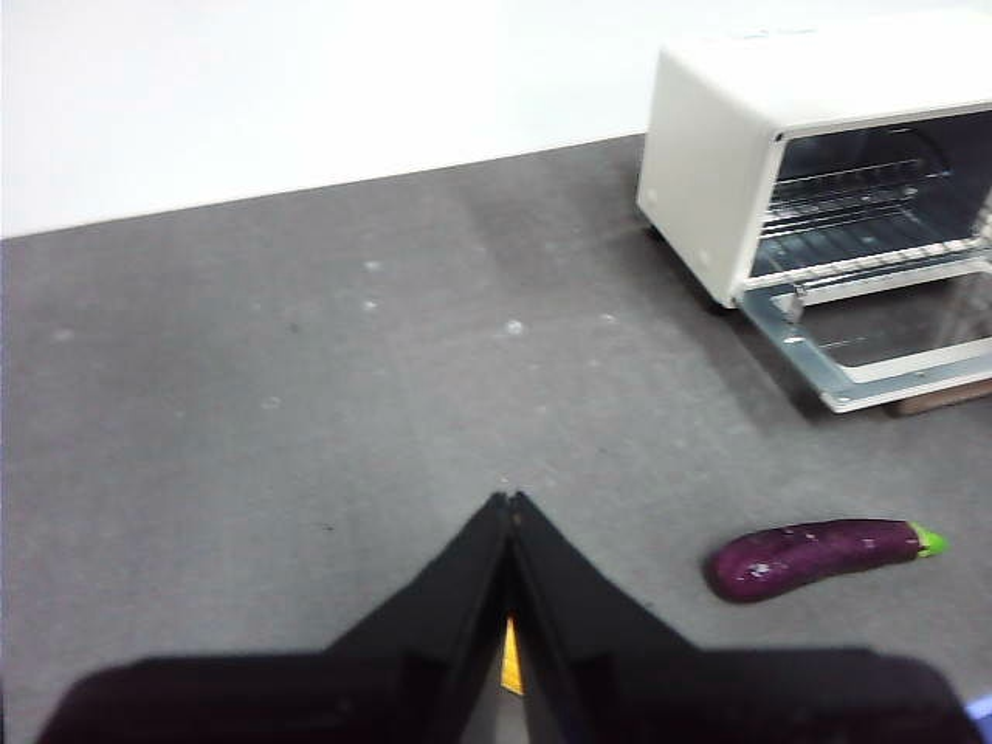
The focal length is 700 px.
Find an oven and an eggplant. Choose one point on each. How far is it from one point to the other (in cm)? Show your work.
Oven: pixel (713, 154), depth ≈ 62.2 cm
Eggplant: pixel (819, 555), depth ≈ 45.8 cm
Difference across the image ≈ 31.2 cm
Depth difference = 62.2 - 45.8 = 16.4 cm
Total distance = √(difference across the image² + depth difference²) = √(31.2² + 16.4²) = 35.2 cm
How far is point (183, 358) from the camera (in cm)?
64.4
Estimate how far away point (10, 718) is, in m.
0.413
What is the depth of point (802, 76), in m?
0.598
